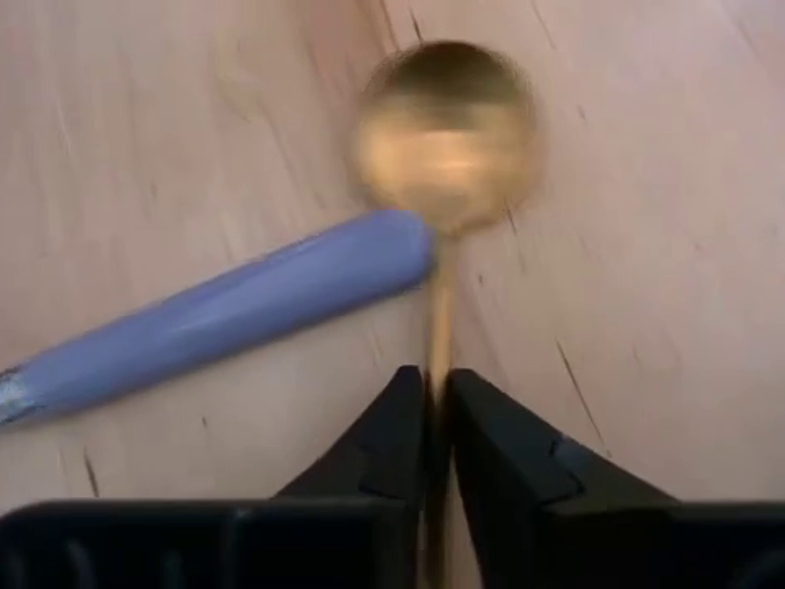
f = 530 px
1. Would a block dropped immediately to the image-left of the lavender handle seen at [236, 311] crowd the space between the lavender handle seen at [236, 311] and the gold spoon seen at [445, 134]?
No.
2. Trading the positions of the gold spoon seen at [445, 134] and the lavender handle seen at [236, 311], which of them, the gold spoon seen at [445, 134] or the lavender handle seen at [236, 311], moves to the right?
The lavender handle.
